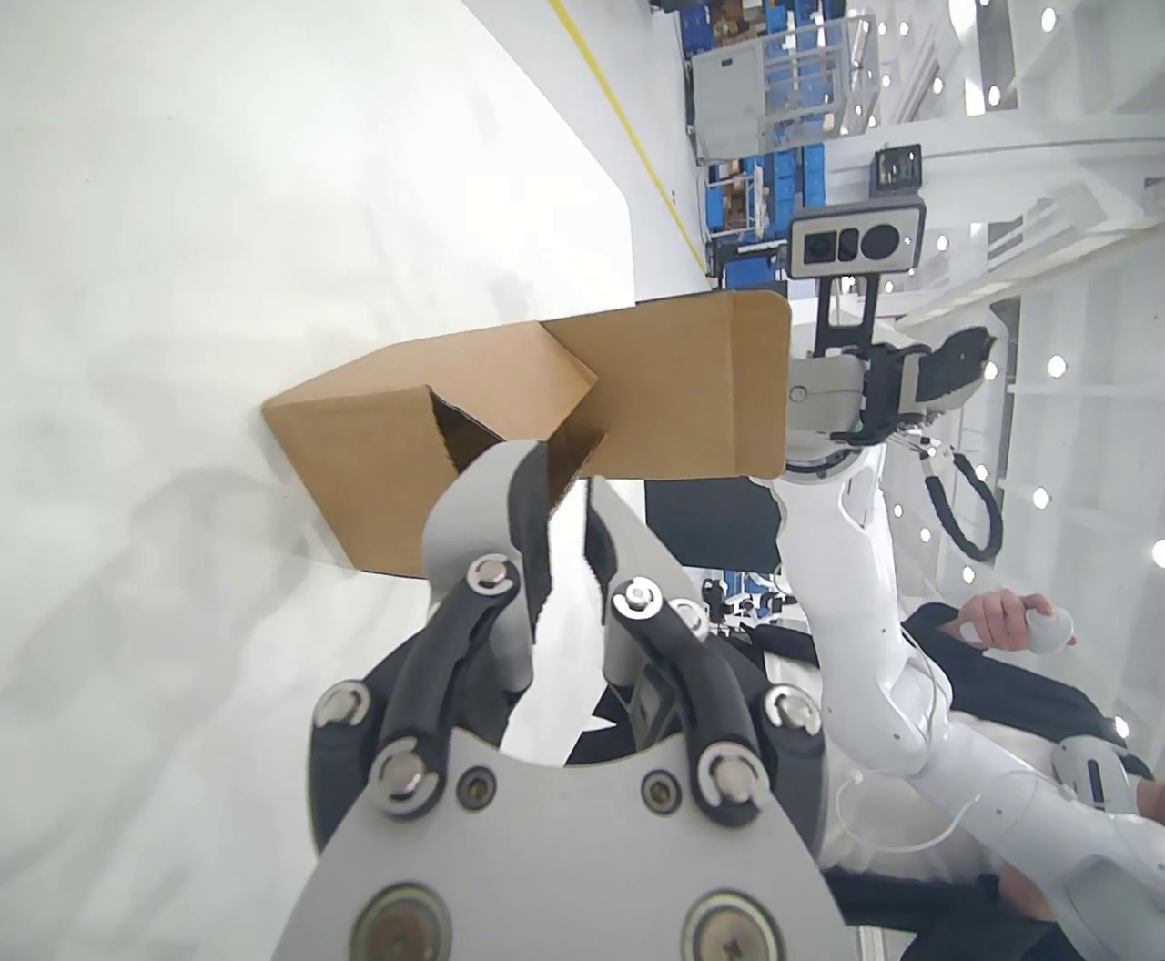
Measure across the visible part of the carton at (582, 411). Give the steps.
True size ~ 19.5 cm
Opposite edges: (305, 488), (787, 355)
Apparent size = sqrt((787 - 305)**2 + (488 - 355)**2) = 500 px
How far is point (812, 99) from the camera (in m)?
4.762
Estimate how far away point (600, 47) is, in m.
2.326
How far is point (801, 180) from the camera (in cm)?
610.6
